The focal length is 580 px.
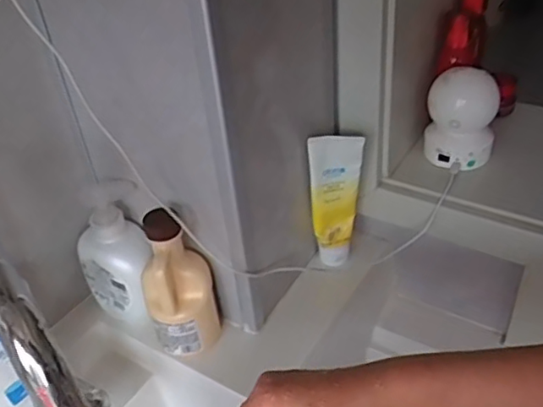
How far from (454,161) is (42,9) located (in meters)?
0.48

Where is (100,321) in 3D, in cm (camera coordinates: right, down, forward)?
(-19.9, 13.7, 66.8)

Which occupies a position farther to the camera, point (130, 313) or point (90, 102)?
point (130, 313)

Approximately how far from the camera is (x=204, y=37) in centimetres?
43.8

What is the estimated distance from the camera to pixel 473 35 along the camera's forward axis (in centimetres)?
75.2

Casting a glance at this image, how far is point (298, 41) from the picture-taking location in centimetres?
62.3

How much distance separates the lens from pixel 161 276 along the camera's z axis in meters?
0.55

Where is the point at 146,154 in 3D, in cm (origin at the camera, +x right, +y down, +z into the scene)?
(-12.2, -4.8, 56.2)

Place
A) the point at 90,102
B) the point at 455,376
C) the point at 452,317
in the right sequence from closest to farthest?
the point at 455,376
the point at 90,102
the point at 452,317

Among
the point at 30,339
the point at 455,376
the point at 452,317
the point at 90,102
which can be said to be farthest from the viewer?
the point at 452,317

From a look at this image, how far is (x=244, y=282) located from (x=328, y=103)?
22.8cm

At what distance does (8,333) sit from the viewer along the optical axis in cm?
29.9

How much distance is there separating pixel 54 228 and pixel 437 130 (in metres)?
0.46

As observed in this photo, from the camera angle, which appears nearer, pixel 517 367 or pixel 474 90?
pixel 517 367

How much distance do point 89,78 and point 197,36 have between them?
0.15 m

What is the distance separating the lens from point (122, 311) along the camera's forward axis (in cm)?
64.6

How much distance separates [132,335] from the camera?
64.9cm

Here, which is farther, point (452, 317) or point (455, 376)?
point (452, 317)

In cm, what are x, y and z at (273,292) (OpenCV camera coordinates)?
(0.2, 9.9, 63.5)

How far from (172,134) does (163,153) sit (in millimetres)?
30

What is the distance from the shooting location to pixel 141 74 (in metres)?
0.51

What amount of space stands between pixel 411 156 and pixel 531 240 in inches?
6.98

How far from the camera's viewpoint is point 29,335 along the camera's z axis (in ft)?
0.99
